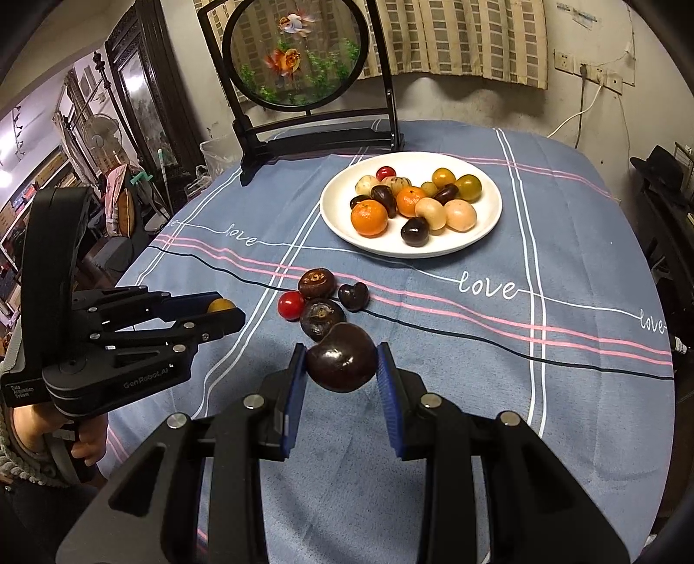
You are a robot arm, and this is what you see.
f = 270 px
So how far away from us is the surface at (360, 372) in this picture?
108 millimetres

How far does the surface at (305, 426) lie from the point of view of this shot?
210 millimetres

What's the 3D distance the surface at (360, 372) to the surface at (305, 426)?
141 millimetres

From the surface at (492, 198), how far is the surface at (220, 134)?
1630 millimetres

Estimate how far from the lens the surface at (492, 198) is.
314 millimetres

What distance is the surface at (423, 143) from the camera at?
484 millimetres

Which sits in front relative to the camera, the surface at (431, 252) or the surface at (394, 204)?
The surface at (431, 252)

